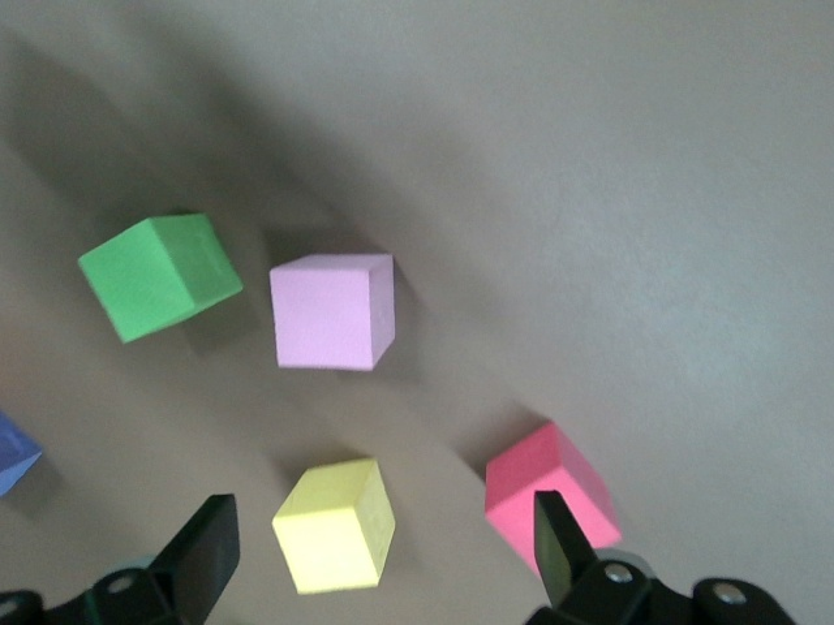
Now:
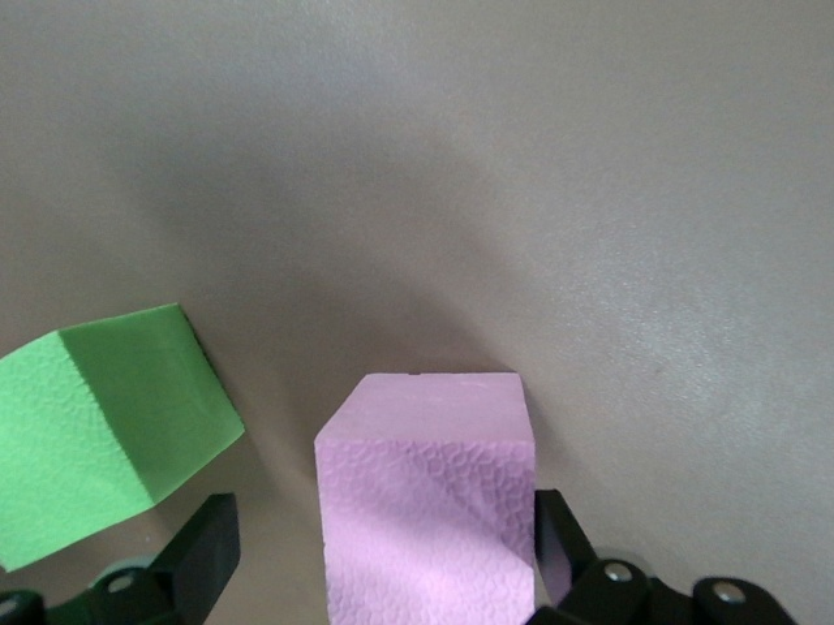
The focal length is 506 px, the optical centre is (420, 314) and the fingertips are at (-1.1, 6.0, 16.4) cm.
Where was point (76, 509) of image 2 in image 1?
[159, 309]
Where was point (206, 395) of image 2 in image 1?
[221, 265]
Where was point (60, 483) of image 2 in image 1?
[152, 295]
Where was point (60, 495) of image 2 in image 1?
[152, 301]
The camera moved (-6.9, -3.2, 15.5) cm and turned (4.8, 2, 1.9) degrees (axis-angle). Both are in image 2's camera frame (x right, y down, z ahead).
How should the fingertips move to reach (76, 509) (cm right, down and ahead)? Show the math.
In image 1: (159, 309)
Lens distortion: small
Corrected for the turn = (159, 309) rotated by (-4.8, -2, -1.9) degrees = (136, 361)
Shift in y = 361 - 509 = -148 px
Pixels from centre = 361 - 314 = 47 px
Depth = (focal length · move down - pixels from centre · move ahead) / shift = (506 · (-3.2) - 47 · 15.5) / (-148) = (-1619.2 - 728.5) / (-148) = -2347.7 / (-148) = 15.9 cm
Right of the camera = (x - centre x) · depth / focal length = (76 - 420) · 15.9 / 506 = -10.8 cm
Down from the camera = (y - centre y) · depth / focal length = (509 - 314) · 15.9 / 506 = 6.1 cm
Offset = (right, down, depth) - fingertips = (-10.8, 6.1, 15.9) - (-1.1, 6.0, 16.4) = (-9.7, 0.1, -0.5) cm
Between the fingers? no
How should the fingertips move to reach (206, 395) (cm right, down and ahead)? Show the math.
In image 1: (221, 265)
Lens distortion: small
Corrected for the turn = (221, 265) rotated by (-4.8, -2, -1.9) degrees = (200, 314)
Shift in y = 314 - 395 = -81 px
Pixels from centre = 314 - 314 = 0 px
Depth = (focal length · move down - pixels from centre · move ahead) / shift = (506 · (-3.2) - 0 · 15.5) / (-81) = (-1619.2 - 0) / (-81) = -1619.2 / (-81) = 20.0 cm
Right of the camera = (x - centre x) · depth / focal length = (206 - 420) · 20.0 / 506 = -8.5 cm
Down from the camera = (y - centre y) · depth / focal length = (395 - 314) · 20.0 / 506 = 3.2 cm
Offset = (right, down, depth) - fingertips = (-8.5, 3.2, 20.0) - (-1.1, 6.0, 16.4) = (-7.4, -2.8, 3.6) cm
Between the fingers? no
